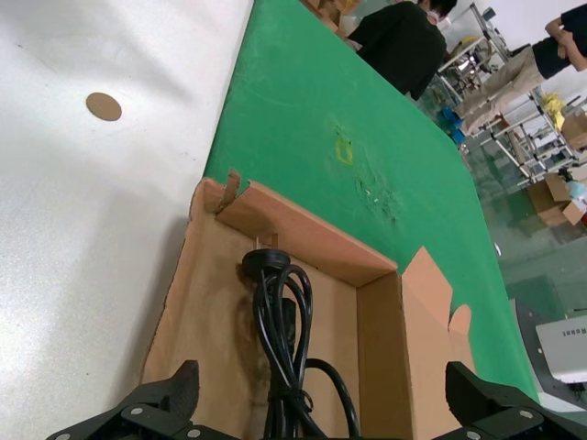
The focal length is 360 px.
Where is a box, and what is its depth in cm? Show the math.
Pixel: (548, 194)
Edge pixels: (540, 181), (565, 222)
Apparent span = sqrt((565 - 540)^2 + (222 - 181)^2) = 48 px
Actual span ≈ 61.9 cm
Distance = focal length * actual span / apparent span = 360 * 61.9 / 48 = 464.2 cm
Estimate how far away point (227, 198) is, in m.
0.272
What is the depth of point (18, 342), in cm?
18.7
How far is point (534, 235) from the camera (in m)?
4.068
